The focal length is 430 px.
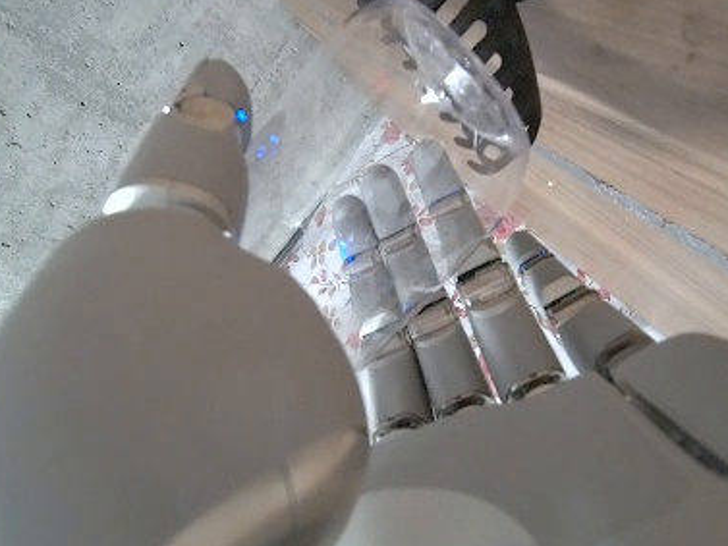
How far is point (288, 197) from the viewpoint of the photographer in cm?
12.4

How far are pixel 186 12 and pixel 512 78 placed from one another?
677 mm

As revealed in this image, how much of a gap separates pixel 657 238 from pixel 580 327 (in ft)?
0.613

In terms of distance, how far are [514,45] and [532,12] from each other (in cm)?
3.0

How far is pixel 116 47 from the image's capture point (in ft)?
2.212

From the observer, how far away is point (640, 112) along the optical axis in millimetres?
164

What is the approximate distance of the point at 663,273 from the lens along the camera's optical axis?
0.279 m

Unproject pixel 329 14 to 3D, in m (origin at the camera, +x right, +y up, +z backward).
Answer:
(-0.036, 0.266, -0.510)

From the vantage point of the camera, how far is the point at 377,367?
11.9cm

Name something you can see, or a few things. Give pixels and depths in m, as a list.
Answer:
- bottle (437, 81): 0.115 m

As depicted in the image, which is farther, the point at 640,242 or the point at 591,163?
the point at 640,242

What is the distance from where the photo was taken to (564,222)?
0.386 meters

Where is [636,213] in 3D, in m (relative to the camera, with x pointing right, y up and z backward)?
(0.159, 0.032, -0.241)

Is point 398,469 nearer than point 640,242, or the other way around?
point 398,469

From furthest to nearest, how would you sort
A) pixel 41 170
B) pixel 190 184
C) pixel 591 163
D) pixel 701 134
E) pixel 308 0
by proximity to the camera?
pixel 41 170 > pixel 308 0 > pixel 591 163 > pixel 701 134 > pixel 190 184

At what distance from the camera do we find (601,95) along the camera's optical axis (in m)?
0.178

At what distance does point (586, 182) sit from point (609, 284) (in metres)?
0.223

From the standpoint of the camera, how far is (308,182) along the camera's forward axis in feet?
0.406
